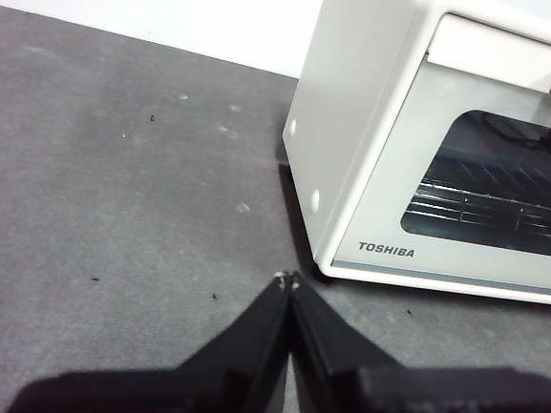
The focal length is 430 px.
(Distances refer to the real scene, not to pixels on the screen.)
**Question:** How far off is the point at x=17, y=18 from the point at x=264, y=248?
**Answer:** 51.3 cm

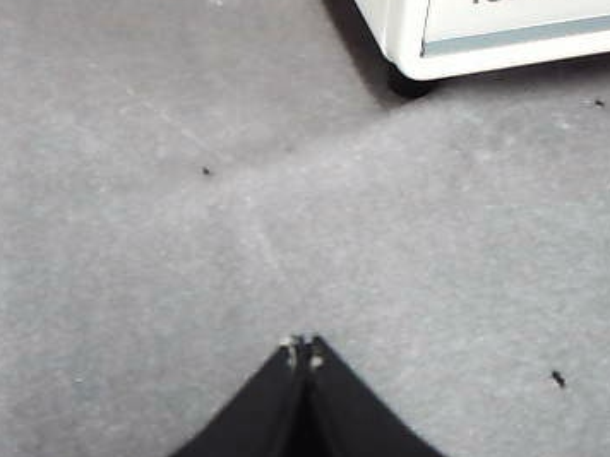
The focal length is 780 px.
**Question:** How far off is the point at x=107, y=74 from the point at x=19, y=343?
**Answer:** 11.7 cm

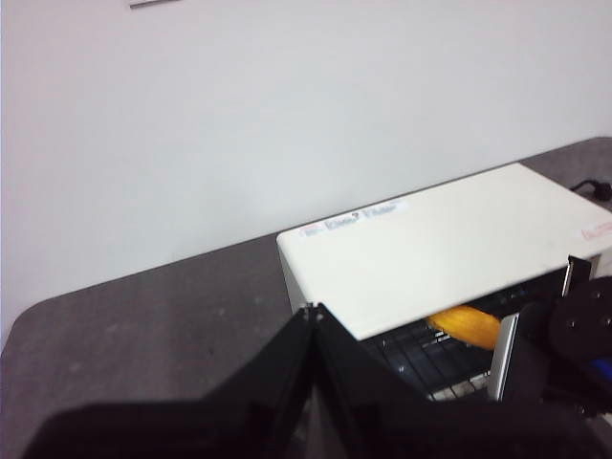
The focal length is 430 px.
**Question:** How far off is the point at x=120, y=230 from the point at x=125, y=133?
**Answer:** 19.0 cm

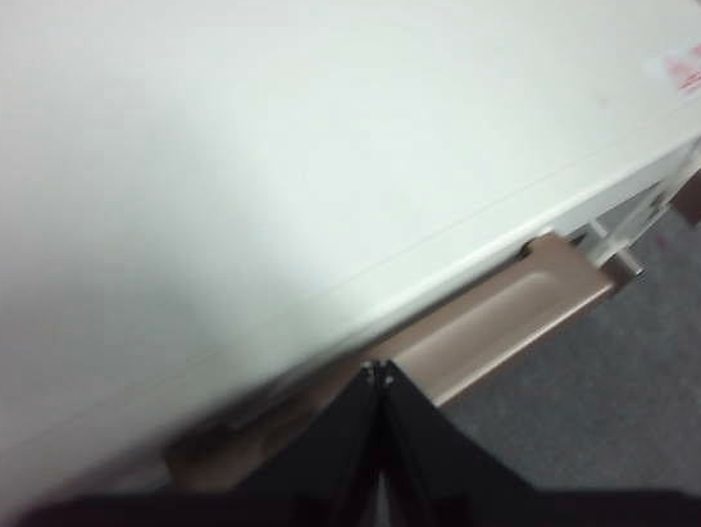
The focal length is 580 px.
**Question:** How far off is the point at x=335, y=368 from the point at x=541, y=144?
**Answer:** 10.2 cm

